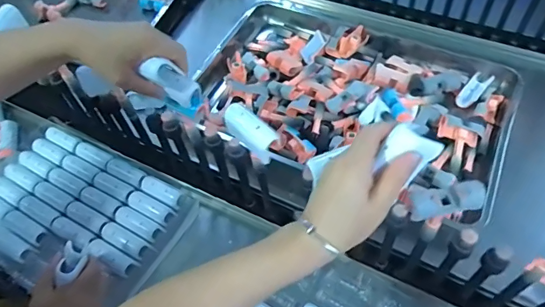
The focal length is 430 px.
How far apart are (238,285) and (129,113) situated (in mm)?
401

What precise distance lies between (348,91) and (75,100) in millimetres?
491

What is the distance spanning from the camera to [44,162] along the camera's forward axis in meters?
0.746

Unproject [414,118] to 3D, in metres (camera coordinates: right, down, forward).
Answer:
(0.261, -0.065, 0.784)

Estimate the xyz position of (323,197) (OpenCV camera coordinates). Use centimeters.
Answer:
(4.3, 3.7, 35.5)

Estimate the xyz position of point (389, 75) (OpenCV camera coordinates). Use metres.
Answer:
(0.221, -0.147, 0.803)

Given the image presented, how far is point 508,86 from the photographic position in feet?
2.696

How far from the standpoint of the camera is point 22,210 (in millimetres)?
695

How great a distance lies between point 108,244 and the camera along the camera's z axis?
2.130ft

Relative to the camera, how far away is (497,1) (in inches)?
33.94

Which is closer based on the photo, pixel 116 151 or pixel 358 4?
pixel 116 151

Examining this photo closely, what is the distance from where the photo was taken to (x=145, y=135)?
2.361 ft

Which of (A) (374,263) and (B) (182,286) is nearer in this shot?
(B) (182,286)

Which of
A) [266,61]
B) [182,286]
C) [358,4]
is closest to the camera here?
[182,286]

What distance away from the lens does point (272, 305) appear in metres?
0.595

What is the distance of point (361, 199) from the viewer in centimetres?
34.4

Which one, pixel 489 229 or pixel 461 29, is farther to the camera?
pixel 489 229

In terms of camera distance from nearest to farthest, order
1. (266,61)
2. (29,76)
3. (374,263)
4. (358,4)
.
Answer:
(29,76) → (374,263) → (266,61) → (358,4)

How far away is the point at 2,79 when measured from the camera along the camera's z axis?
496 mm

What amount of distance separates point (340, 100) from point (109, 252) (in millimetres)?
476

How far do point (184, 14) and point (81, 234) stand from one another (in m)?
0.615

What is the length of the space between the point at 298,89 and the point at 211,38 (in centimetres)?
47.7

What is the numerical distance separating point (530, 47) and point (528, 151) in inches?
9.83
